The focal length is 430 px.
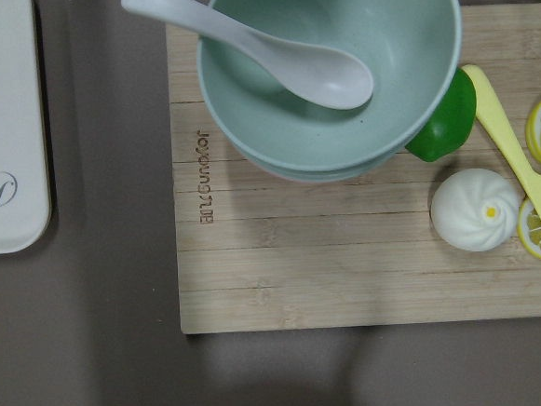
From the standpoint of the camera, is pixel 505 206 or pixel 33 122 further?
pixel 33 122

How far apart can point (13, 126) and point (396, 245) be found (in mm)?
312

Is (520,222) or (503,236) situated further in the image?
(520,222)

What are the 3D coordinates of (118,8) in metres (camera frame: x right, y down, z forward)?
(-0.119, -0.152, 0.338)

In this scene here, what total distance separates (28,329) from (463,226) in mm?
337

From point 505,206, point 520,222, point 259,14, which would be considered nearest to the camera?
point 259,14

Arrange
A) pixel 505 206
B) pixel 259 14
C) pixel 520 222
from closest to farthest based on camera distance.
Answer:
pixel 259 14 → pixel 505 206 → pixel 520 222

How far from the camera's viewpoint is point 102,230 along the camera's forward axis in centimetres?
33.7

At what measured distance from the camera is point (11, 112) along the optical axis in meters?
0.337

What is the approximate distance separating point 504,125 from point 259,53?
196 millimetres

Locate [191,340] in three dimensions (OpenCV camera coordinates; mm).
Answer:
(-62, 108, 337)

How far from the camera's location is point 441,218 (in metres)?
0.308

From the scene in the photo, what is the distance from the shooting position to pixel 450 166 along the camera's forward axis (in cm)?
32.9

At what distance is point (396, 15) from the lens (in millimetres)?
250

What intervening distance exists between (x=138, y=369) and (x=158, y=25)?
27.0cm

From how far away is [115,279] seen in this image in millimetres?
337

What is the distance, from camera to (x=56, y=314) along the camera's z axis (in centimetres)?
33.8

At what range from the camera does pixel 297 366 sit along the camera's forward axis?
1.106 ft

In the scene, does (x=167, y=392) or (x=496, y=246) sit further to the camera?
(x=167, y=392)

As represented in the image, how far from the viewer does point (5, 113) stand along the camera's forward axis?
337 millimetres

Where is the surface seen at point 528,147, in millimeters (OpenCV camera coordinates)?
(197, -42, 327)

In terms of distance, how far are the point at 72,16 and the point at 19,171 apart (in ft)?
0.422

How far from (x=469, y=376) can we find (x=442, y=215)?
0.135 m
